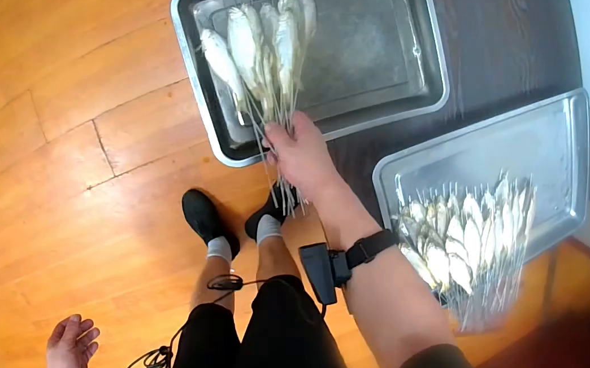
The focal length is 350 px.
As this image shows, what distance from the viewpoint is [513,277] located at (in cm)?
68.8

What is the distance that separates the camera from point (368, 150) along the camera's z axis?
0.594 metres

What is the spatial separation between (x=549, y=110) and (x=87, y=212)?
1.353 meters

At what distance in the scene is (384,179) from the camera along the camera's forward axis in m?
0.613

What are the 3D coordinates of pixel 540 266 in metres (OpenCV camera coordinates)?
(1.367, 0.443, 1.541)

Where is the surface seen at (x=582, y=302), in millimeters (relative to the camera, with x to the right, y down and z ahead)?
(1694, 677, 1439)

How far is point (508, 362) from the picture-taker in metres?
1.493

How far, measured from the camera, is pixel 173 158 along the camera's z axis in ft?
3.340

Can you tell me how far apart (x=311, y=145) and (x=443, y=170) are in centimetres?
32.7

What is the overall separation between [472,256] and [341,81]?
1.431 feet

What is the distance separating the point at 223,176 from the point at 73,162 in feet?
1.681

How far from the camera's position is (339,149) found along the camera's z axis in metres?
0.599

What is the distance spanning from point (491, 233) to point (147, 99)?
0.975 meters

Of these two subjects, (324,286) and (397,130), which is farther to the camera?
(397,130)

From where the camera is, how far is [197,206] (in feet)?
3.452

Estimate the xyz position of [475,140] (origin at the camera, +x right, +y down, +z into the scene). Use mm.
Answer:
(350, -91, 609)

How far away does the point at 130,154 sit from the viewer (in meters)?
0.988

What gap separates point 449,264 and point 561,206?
431 millimetres

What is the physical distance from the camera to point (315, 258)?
37.6 cm
